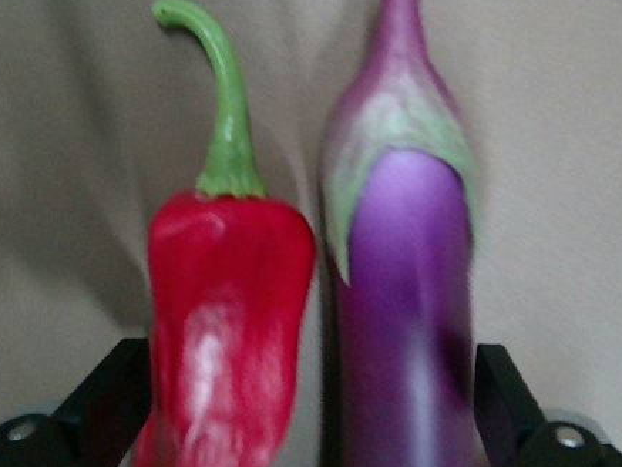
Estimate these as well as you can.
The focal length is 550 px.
the purple eggplant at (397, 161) alignment move from the gripper axis (centimeters; positive means right and up): 2.2, 6.7
